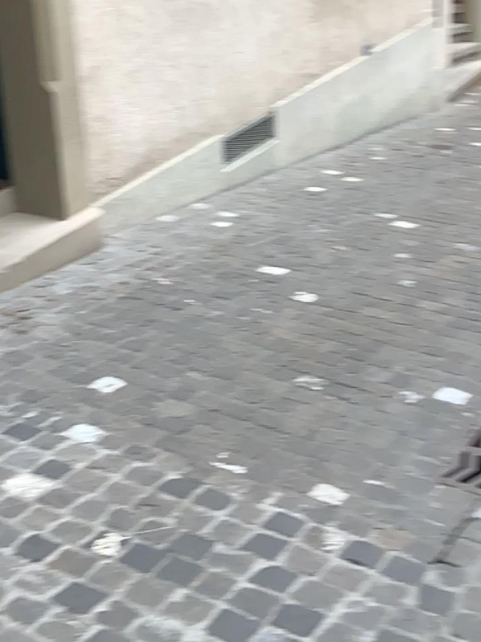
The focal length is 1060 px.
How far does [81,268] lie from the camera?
4696 mm

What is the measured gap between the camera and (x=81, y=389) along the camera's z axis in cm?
360

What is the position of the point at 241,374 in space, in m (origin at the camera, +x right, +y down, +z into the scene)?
(0.00, 0.18, 3.78)

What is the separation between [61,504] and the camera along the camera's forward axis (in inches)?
115

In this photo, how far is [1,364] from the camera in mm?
3745

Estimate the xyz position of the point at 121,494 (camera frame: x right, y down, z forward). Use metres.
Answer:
(-0.33, 0.47, 2.98)

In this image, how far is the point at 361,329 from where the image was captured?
4222mm

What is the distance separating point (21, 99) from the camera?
4.68 m

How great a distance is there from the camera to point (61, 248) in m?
4.91

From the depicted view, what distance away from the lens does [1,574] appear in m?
2.60

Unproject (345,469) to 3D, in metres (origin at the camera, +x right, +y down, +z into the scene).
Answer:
(0.31, 0.43, 3.19)

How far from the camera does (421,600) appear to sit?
8.56 ft
